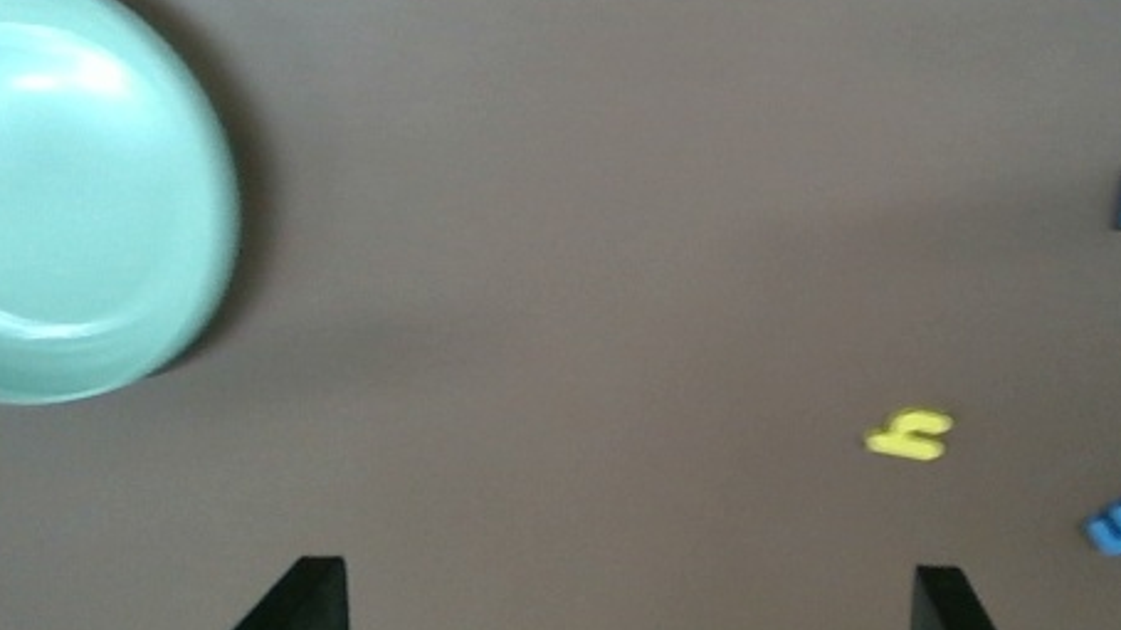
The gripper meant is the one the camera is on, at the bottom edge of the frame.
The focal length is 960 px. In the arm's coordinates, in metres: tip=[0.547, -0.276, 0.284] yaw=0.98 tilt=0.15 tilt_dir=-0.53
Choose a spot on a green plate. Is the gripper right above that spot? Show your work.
Green plate: at (67, 191)
Where the gripper would land: (662, 236)
Offset right in the picture ≈ -0.269 m
Offset up in the picture ≈ 0.029 m
Picture right, in the arm's axes = (cos(yaw), sin(yaw)) = (cos(0.98), sin(0.98)) = (0.557, 0.830)
Picture up, in the arm's axes = (-sin(yaw), cos(yaw)) = (-0.830, 0.557)
Move = offset right · picture right + offset up · picture up = -0.269 · (0.557, 0.830) + 0.029 · (-0.830, 0.557) = (-0.174, -0.207) m
New position = tip + move = (0.547, -0.276) + (-0.174, -0.207) = (0.373, -0.483) m
Distance to move = √((-0.174)² + (-0.207)²) = 0.270 m
Lined up (within 0.02 m)? 0.270 ≥ 0.02, so no
